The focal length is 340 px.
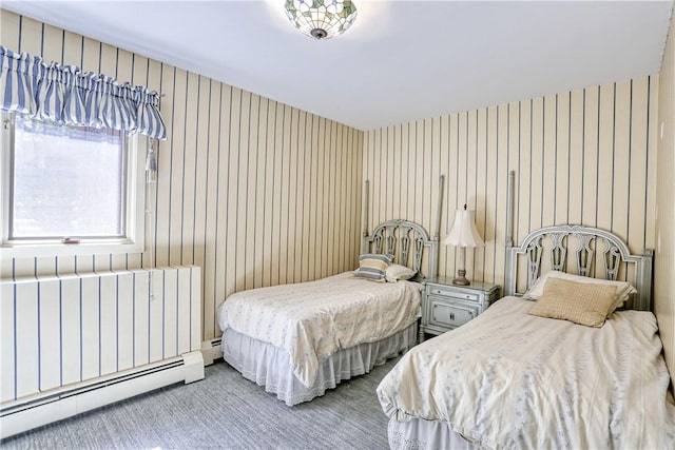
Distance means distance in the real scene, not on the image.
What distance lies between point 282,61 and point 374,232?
2.35 m

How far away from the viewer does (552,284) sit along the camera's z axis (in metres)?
2.63

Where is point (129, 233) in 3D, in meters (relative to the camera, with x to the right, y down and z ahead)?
(-1.56, 0.06, 2.56)

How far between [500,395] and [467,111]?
2.95 m

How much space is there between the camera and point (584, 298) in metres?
2.39

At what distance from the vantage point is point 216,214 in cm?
303

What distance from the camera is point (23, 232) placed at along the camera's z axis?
2.15 metres

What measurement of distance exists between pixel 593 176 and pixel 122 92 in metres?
3.76

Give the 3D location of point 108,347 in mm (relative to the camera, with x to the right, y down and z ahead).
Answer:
(-1533, 818, 2277)

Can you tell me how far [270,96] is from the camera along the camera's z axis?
3330 millimetres

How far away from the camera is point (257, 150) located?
332 cm

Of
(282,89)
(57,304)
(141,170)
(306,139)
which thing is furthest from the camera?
(306,139)

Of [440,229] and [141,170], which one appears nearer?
[141,170]

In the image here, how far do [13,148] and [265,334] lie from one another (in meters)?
2.00

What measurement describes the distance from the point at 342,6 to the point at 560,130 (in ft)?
7.74

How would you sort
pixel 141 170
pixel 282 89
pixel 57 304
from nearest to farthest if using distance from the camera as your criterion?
pixel 57 304, pixel 141 170, pixel 282 89

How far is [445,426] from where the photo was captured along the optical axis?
1.67 metres

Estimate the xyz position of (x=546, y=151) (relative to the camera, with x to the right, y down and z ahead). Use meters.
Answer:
(1.92, -0.68, 3.13)

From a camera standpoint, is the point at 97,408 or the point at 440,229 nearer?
the point at 97,408

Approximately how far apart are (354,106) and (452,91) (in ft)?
3.24

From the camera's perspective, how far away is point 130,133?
2488 mm

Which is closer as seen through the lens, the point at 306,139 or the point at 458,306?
the point at 458,306

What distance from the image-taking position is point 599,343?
189 cm
